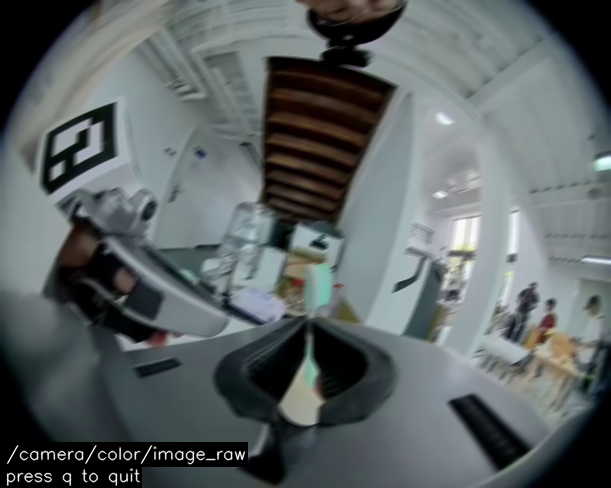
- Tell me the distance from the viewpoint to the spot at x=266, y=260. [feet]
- Somewhere near 3.8ft.
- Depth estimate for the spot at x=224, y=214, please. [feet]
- Looks like 11.1ft.
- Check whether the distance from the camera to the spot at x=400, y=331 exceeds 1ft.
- Yes
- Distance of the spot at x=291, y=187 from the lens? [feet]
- Approximately 7.6ft.
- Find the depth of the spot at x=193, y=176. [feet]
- It's about 6.7ft away.
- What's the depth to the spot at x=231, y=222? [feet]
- Roughly 5.2ft from the viewpoint.
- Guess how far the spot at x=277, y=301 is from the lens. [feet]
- The spot at x=277, y=301 sits about 1.5ft away.
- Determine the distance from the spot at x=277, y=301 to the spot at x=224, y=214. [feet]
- ~12.1ft
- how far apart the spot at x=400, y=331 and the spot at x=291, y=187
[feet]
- It comes to 7.8ft.
